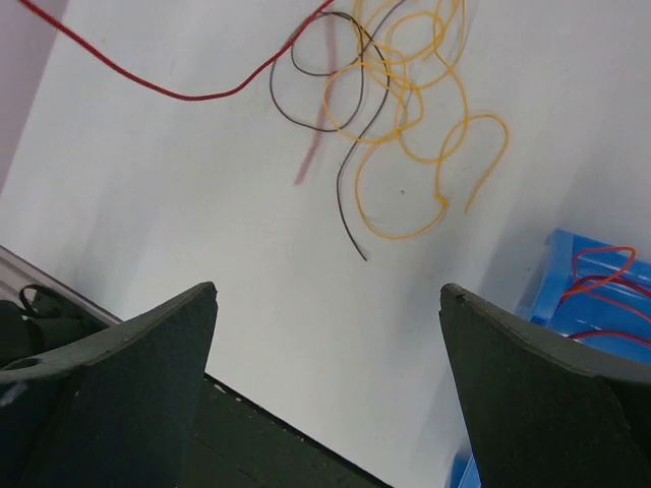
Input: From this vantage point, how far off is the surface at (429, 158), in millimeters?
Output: About 362 mm.
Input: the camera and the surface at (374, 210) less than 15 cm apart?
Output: No.
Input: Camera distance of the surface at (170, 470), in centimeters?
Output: About 10.7 cm.
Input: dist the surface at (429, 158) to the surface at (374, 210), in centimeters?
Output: About 6.9 cm.
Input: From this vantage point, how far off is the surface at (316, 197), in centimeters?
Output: About 39.9 cm.
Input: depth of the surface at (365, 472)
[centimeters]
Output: About 35.3 cm.
